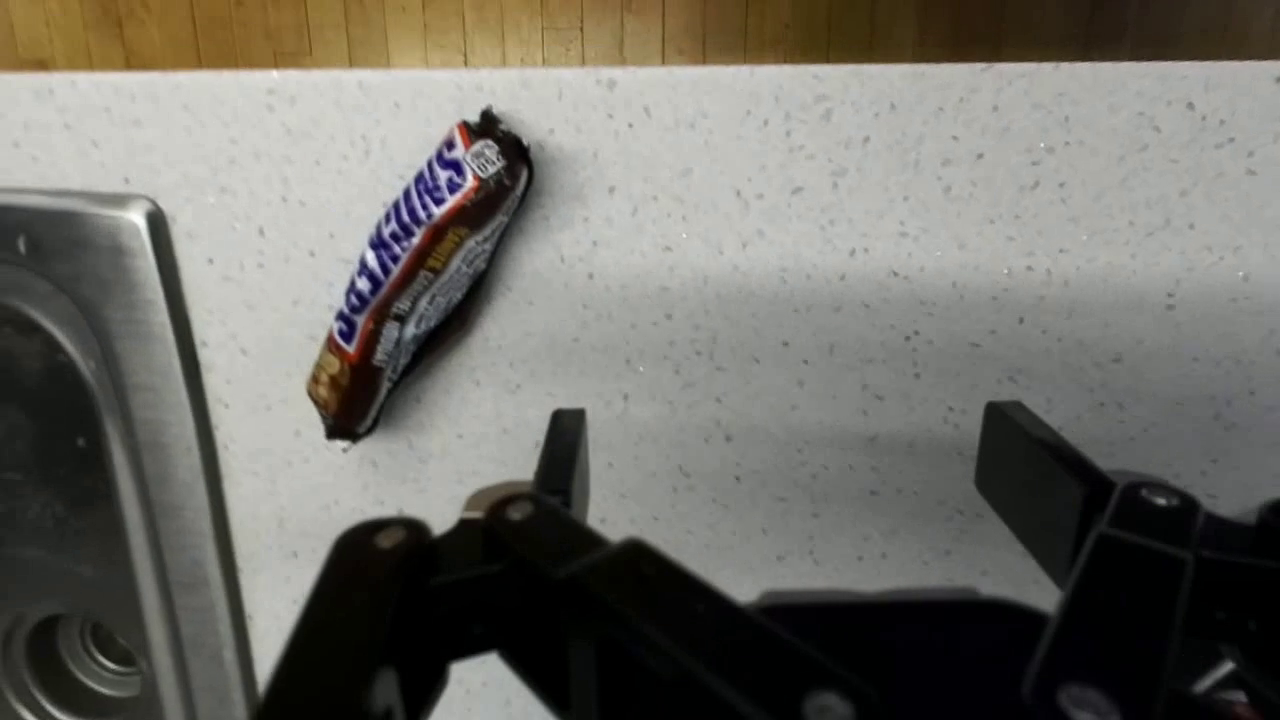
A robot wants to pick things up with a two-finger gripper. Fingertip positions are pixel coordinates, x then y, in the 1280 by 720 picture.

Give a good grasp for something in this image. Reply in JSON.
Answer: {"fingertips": [[352, 251], [502, 310]]}

